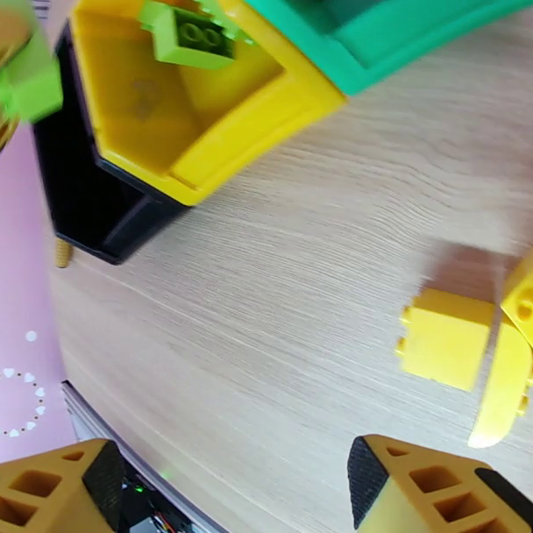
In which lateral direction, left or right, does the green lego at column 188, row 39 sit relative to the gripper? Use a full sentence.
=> In the photo, the green lego at column 188, row 39 is found to the left of the gripper.
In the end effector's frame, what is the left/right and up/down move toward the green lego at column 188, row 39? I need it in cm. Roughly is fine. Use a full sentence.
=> To line the gripper up with the green lego at column 188, row 39 in its own frame, it should move 3 cm left and 13 cm up.
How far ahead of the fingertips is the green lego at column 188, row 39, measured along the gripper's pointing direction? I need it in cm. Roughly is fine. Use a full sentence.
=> The approach depth from the fingertips to the green lego at column 188, row 39 is about 17 cm.
